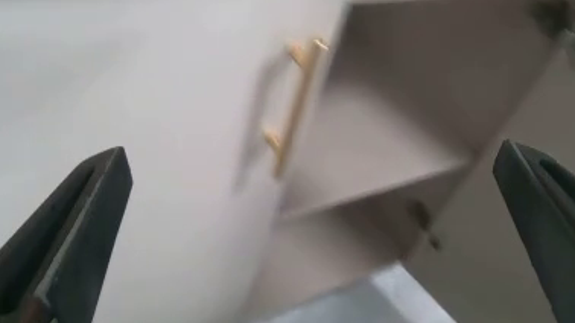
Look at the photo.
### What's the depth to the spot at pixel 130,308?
21.4 inches

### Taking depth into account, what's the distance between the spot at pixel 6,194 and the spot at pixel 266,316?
22.0 inches

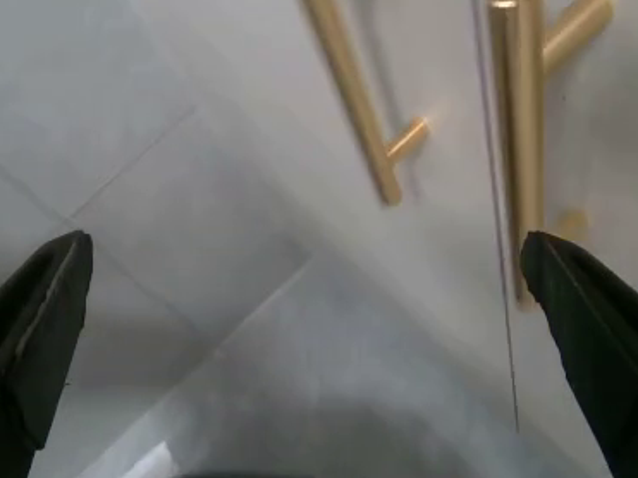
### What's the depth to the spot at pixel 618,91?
6.6 inches

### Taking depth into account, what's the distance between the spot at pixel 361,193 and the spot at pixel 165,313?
19.1 inches

